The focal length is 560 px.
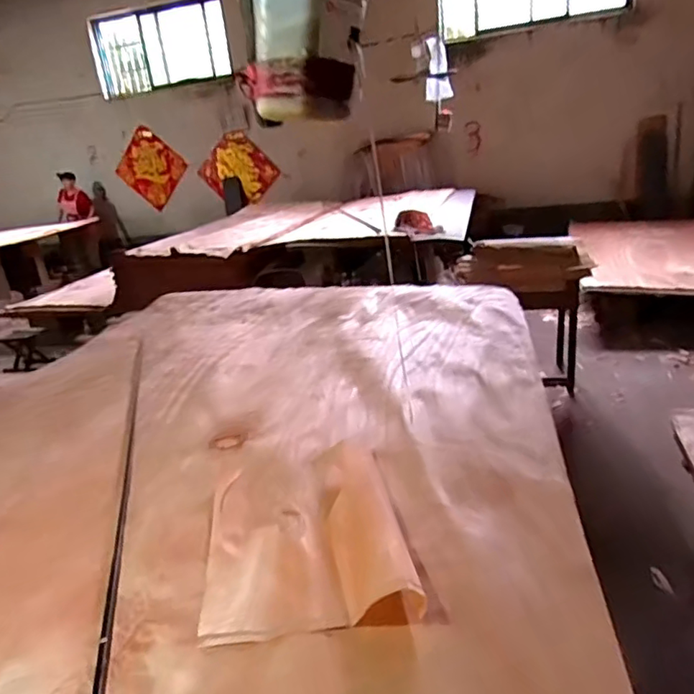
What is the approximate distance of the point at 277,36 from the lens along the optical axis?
574mm

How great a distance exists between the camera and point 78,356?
2.29 m

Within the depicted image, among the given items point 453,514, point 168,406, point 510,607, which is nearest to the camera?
point 510,607

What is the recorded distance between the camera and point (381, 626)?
0.84 meters

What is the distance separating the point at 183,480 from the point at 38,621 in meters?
0.38

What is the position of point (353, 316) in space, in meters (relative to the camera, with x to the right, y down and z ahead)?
(0.023, -0.116, 2.111)

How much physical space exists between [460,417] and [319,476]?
0.40 metres

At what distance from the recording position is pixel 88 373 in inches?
80.39

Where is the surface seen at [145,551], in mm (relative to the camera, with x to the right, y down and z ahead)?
(-370, 376, 1022)

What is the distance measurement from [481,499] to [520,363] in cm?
63.8

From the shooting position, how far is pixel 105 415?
64.60 inches

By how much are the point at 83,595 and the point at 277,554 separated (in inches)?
12.96

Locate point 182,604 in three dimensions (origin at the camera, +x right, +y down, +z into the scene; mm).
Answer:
(-265, 414, 893)

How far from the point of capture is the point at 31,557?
1.05 meters

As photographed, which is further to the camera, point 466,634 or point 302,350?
point 302,350

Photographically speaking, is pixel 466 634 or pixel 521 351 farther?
pixel 521 351

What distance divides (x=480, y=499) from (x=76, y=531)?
0.82 meters

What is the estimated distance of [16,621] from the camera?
0.90 meters

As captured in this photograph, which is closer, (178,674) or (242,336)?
(178,674)

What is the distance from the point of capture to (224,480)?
1.19 meters

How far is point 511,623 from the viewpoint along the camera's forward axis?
0.84 metres

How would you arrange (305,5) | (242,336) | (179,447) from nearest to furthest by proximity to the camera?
(305,5)
(179,447)
(242,336)

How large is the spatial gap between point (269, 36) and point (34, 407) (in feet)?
5.55
